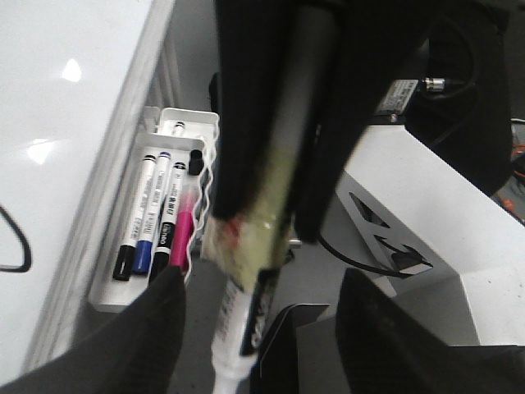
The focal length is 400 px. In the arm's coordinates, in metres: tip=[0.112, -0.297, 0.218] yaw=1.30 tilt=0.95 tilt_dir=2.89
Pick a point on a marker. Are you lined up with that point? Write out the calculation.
Marker: at (242, 321)
Where the gripper would land if lowered vertically: (261, 304)
Error right in the picture ≈ -0.005 m
Error up in the picture ≈ -0.004 m
Picture right, in the arm's axes = (cos(yaw), sin(yaw)) = (cos(1.30), sin(1.30)) = (0.267, 0.964)
Picture up, in the arm's axes = (-sin(yaw), cos(yaw)) = (-0.964, 0.267)
Move = error right × picture right + error up × picture up = -0.005 × (0.267, 0.964) + (-0.004) × (-0.964, 0.267) = (0.003, -0.006) m
Target = tip + move = (0.112, -0.297) + (0.003, -0.006) = (0.115, -0.303) m
Length of the move = √(0.003² + (-0.006)²) = 0.007 m
Lined up (within 0.02 m)? 0.007 < 0.02, so yes
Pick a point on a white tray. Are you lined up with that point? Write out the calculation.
White tray: at (102, 300)
Where the gripper would land if lowered vertically: (261, 304)
Error right in the picture ≈ -0.140 m
Error up in the picture ≈ 0.075 m
Picture right, in the arm's axes = (cos(yaw), sin(yaw)) = (cos(1.30), sin(1.30)) = (0.267, 0.964)
Picture up, in the arm's axes = (-sin(yaw), cos(yaw)) = (-0.964, 0.267)
Move = error right × picture right + error up × picture up = -0.140 × (0.267, 0.964) + 0.075 × (-0.964, 0.267) = (-0.110, -0.115) m
Target = tip + move = (0.112, -0.297) + (-0.110, -0.115) = (0.002, -0.412) m
Length of the move = √((-0.110)² + (-0.115)²) = 0.159 m
Lined up (within 0.02 m)? 0.159 ≥ 0.02, so no
